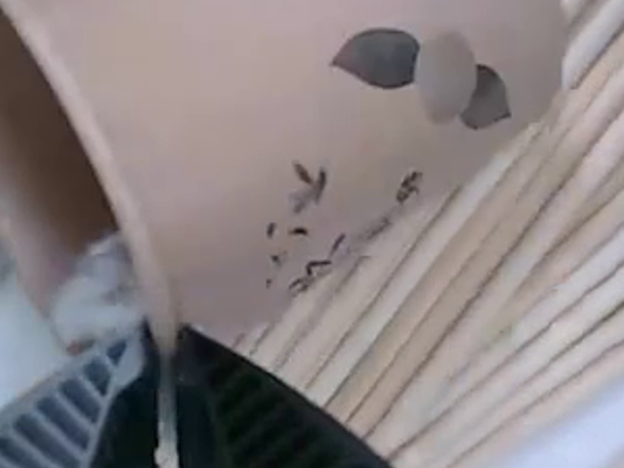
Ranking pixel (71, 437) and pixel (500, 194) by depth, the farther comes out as pixel (500, 194).
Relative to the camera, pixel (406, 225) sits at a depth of 0.227m.
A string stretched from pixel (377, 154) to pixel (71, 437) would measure 0.074m.
